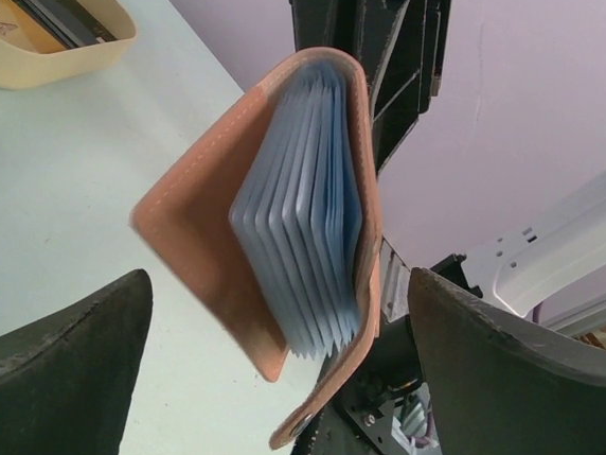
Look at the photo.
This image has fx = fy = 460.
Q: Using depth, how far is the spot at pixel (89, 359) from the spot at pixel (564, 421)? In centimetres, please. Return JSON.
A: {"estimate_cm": 9.2}
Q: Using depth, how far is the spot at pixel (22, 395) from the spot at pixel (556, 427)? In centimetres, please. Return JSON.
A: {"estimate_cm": 8.6}
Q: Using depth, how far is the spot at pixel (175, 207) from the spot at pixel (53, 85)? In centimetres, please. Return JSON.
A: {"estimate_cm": 31.3}
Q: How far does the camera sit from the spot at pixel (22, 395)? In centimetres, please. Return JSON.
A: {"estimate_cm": 7.4}
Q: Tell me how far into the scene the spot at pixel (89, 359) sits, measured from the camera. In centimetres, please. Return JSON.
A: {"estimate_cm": 10.0}
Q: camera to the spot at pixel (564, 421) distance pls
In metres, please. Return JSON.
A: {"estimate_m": 0.069}
